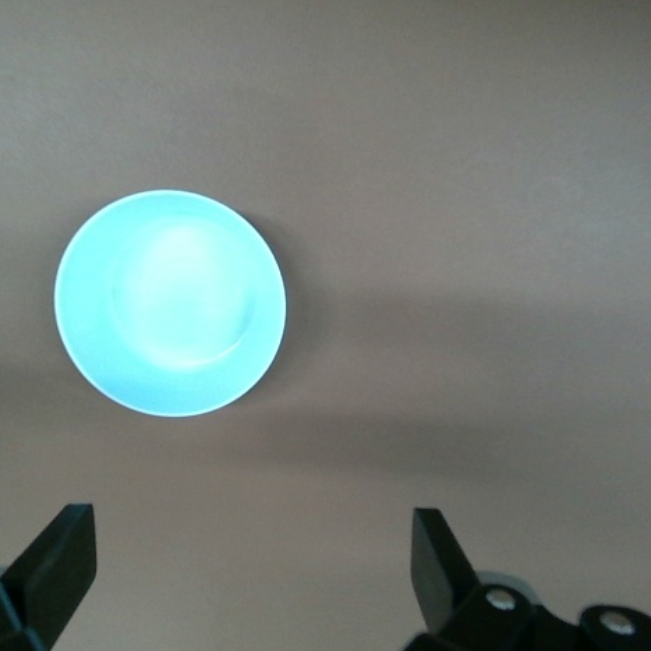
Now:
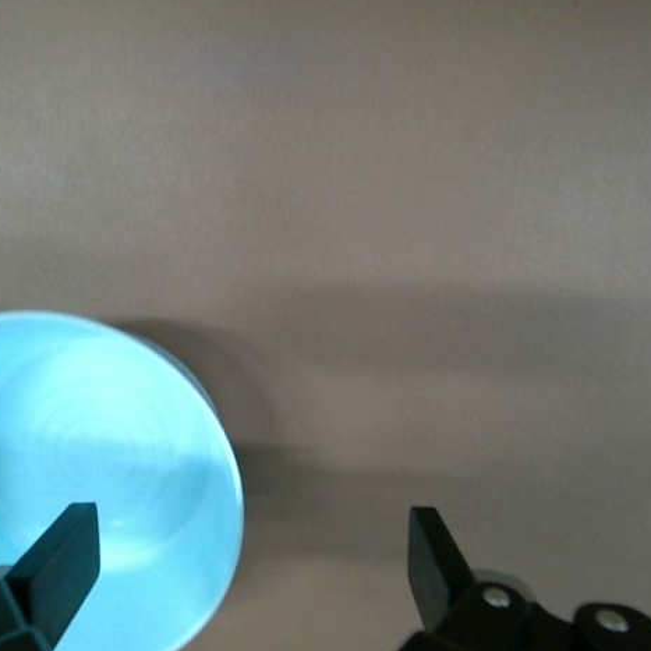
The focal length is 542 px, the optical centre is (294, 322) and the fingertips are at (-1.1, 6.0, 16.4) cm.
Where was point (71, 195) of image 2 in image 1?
[177, 127]
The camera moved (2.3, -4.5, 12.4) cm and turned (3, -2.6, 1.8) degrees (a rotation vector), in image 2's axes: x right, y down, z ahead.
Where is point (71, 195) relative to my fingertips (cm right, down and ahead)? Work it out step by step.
Same point in image 1: (177, 127)
Lens distortion: small
Without the rotation = (177, 127) rotated by (-3, 2.6, -1.8) degrees = (199, 163)
Shift in x = 199 - 71 = 128 px
Pixels from centre = 199 - 294 = -95 px
Depth = (focal length * move right - pixels from centre * move ahead) / shift = (542 * 2.3 - (-95) * 12.4) / 128 = (1246.6 - (-1178)) / 128 = 2424.6 / 128 = 18.9 cm
Right of the camera = (x - centre x) * depth / focal length = (71 - 294) * 18.9 / 542 = -7.8 cm
Down from the camera = (y - centre y) * depth / focal length = (195 - 322) * 18.9 / 542 = -4.4 cm
From the fingertips = (right, down, depth) - fingertips = (-7.8, -4.4, 18.9) - (-1.1, 6.0, 16.4) = (-6.7, -10.4, 2.5) cm
Is that point where the fingertips would close? no
